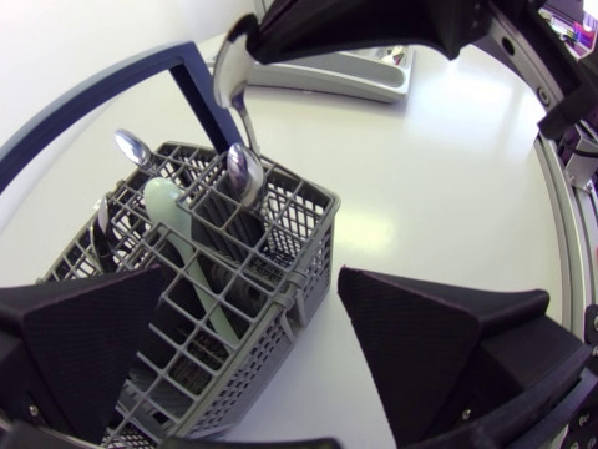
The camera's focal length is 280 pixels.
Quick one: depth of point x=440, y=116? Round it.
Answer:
approx. 0.36 metres
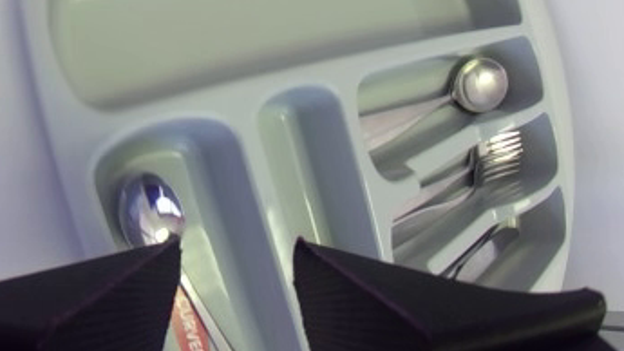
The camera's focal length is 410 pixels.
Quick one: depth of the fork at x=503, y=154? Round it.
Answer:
approx. 0.33 metres
